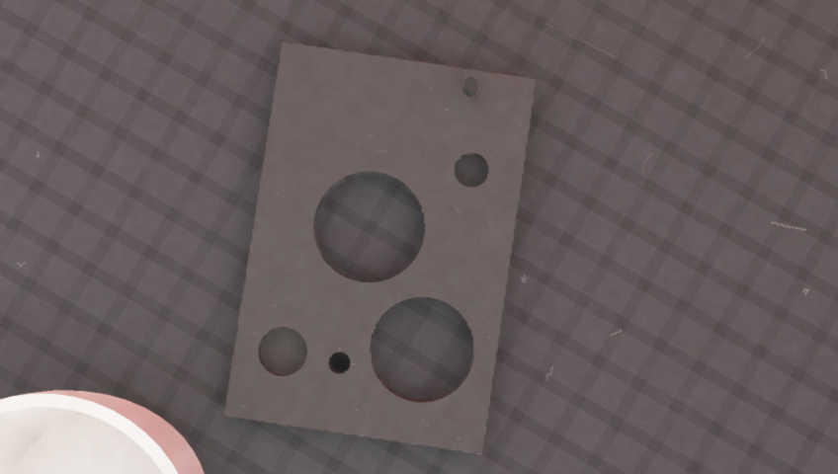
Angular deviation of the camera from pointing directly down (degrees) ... 3
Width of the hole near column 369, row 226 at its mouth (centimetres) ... 5
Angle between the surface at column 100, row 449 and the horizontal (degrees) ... 0
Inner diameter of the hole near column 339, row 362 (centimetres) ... 1
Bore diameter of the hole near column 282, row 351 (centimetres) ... 2
